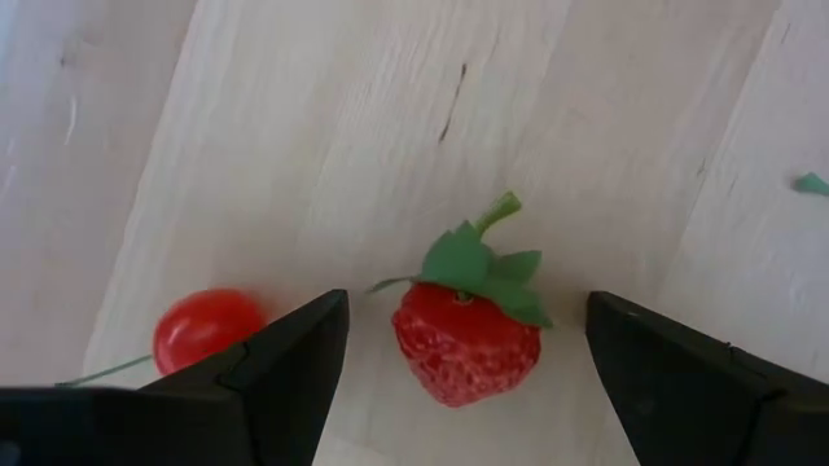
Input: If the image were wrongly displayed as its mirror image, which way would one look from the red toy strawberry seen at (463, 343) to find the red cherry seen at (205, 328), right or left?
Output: Right.
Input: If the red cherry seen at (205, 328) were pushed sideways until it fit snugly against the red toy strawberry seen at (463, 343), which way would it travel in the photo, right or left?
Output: Right.
